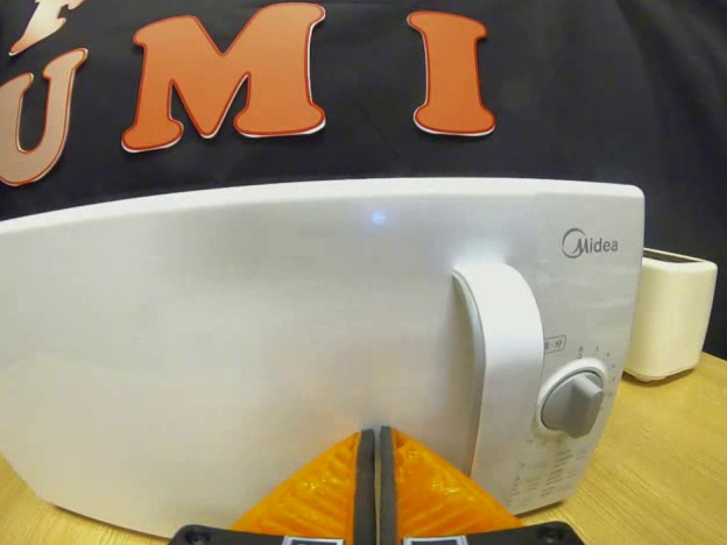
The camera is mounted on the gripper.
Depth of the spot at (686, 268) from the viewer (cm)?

29.1

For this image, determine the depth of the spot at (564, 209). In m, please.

0.138

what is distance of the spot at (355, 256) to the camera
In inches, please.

5.1

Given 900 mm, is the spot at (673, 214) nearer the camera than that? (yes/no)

Yes.

